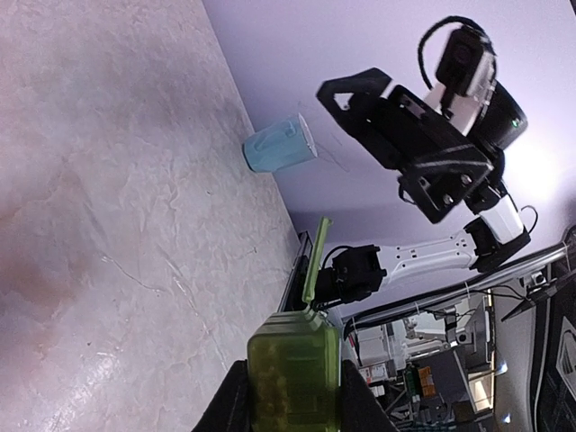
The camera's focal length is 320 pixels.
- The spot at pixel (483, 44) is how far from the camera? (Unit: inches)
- 6.9 inches
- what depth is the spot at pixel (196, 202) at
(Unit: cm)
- 34.1 centimeters
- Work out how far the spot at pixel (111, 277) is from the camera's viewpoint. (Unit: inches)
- 7.7 inches
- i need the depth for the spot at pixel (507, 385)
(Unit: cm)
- 387.0 centimeters
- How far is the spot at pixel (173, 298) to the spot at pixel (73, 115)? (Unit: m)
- 0.170 meters
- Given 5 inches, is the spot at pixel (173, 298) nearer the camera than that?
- No
